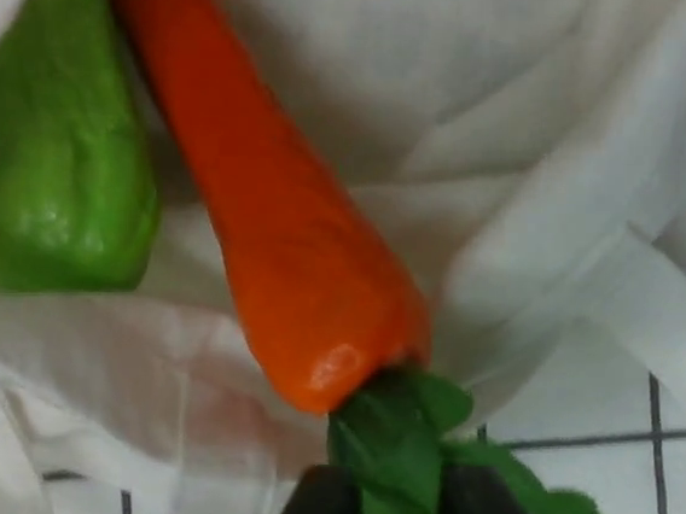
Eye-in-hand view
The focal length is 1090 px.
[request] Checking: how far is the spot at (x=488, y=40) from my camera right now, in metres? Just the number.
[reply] 0.288
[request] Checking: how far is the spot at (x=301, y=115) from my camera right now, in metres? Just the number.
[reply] 0.289
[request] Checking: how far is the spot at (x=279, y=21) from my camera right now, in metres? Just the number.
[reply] 0.290
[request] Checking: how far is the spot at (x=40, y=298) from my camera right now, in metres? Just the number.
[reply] 0.202
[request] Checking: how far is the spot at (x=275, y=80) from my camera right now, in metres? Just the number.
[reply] 0.289
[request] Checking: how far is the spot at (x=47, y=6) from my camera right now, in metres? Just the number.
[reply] 0.237
